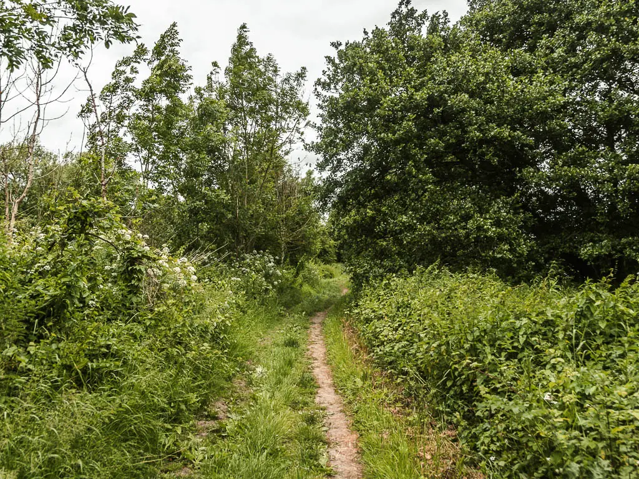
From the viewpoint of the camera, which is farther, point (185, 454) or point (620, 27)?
point (620, 27)

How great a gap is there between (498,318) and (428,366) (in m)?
1.27

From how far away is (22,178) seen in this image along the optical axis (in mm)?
19422

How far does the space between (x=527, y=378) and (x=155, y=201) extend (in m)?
12.3

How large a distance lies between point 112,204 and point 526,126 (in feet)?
40.9

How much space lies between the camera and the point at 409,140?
37.5ft

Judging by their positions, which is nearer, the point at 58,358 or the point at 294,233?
the point at 58,358

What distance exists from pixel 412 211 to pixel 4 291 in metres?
10.4

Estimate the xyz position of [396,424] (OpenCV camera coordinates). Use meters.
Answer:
(1.09, 2.61, 4.29)

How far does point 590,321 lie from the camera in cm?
390

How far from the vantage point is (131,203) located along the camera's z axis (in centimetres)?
1002

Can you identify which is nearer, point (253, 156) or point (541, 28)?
point (541, 28)

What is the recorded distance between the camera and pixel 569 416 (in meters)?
2.78

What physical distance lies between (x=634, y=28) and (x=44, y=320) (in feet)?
53.5

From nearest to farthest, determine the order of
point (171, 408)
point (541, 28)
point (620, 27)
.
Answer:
point (171, 408) → point (620, 27) → point (541, 28)

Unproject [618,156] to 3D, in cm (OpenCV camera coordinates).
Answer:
(907, -253, 923)

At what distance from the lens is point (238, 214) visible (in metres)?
14.8

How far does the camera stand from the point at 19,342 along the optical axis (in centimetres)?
353

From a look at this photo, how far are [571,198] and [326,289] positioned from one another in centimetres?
1419

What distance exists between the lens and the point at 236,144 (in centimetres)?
1480

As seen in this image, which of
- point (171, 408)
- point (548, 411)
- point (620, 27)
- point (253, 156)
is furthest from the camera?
point (253, 156)

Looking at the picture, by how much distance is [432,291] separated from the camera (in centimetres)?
670

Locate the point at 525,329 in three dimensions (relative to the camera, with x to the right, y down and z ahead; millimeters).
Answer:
(2759, 1206, 4066)
